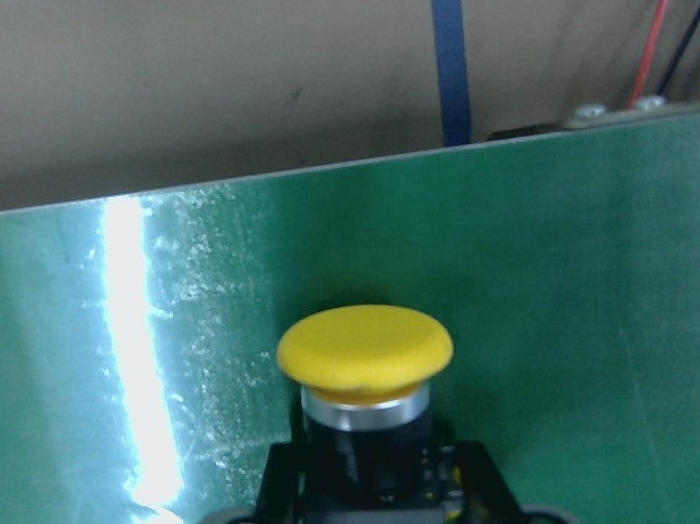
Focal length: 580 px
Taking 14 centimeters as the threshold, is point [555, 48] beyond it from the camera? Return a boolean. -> True
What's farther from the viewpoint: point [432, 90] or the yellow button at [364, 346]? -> Point [432, 90].
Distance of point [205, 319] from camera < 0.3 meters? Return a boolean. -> True
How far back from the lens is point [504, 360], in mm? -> 154 millimeters.
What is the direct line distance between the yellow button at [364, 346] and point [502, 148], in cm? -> 6 centimeters.
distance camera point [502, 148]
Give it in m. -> 0.14 meters.
